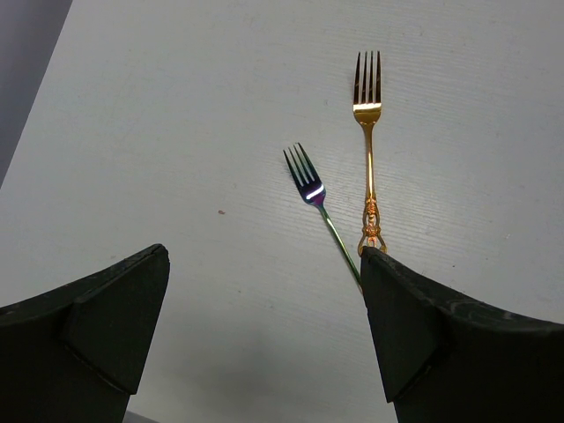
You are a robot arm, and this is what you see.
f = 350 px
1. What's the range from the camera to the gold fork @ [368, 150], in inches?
13.2
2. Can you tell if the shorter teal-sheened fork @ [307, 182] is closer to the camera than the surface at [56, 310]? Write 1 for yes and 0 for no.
0
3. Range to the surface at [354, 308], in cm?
31.7
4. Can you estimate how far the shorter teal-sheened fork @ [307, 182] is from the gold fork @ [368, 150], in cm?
6.7
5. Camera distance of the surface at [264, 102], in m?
0.357
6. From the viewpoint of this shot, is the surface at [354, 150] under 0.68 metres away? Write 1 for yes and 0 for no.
1
